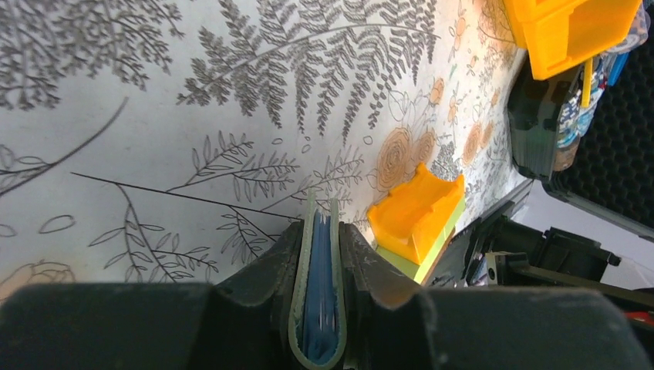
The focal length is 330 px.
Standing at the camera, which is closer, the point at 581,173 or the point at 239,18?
the point at 239,18

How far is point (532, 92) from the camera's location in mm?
337

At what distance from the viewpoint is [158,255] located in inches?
4.12

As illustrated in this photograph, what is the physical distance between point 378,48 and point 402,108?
4.5 centimetres

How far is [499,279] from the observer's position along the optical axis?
0.530ft

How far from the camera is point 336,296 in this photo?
0.094 metres

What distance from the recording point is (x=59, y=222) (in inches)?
3.20

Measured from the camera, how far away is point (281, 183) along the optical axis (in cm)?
13.6

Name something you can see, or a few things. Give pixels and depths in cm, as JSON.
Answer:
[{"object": "card holder", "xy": [316, 293], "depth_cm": 9.5}]

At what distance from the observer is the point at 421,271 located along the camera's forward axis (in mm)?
214

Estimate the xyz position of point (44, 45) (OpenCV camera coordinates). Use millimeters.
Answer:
(-60, -30, 69)

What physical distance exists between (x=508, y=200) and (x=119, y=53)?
1.946ft

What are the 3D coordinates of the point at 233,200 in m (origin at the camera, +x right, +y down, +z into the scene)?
(-0.035, 0.004, 0.120)

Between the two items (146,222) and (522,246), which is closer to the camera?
(146,222)

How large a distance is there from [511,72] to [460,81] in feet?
0.444

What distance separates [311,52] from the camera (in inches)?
4.94

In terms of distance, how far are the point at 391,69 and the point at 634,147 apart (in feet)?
1.802

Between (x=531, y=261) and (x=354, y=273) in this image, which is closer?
(x=354, y=273)
